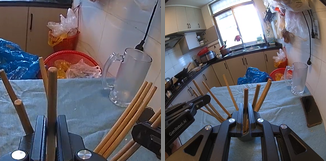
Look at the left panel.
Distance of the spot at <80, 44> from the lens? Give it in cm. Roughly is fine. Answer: I'd estimate 122cm.
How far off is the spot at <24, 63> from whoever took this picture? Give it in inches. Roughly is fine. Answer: It's about 25in away.
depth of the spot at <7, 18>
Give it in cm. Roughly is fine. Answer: It's about 115cm away.
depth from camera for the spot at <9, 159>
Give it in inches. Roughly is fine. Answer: Around 3in.
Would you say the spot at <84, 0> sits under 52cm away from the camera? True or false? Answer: false
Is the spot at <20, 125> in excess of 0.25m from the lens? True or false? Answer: true
